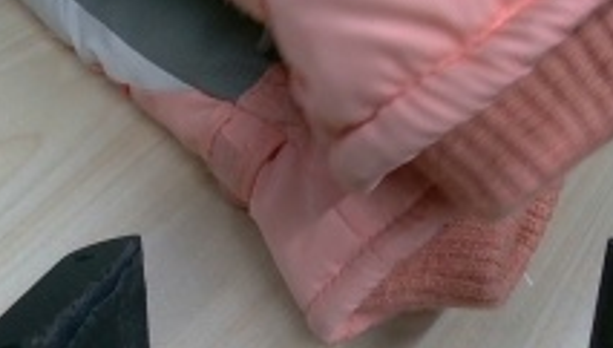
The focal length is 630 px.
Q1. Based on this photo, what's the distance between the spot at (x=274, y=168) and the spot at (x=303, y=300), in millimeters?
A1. approx. 34 millimeters

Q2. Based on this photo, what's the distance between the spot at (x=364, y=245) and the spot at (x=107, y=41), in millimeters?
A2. approx. 101 millimeters

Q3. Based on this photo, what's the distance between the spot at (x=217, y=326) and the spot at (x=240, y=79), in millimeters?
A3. approx. 67 millimeters

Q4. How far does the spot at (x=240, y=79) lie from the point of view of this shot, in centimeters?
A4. approx. 17.0 centimeters

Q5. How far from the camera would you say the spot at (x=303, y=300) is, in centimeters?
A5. approx. 15.3 centimeters

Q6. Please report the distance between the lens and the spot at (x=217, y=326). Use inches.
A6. approx. 6.5 inches

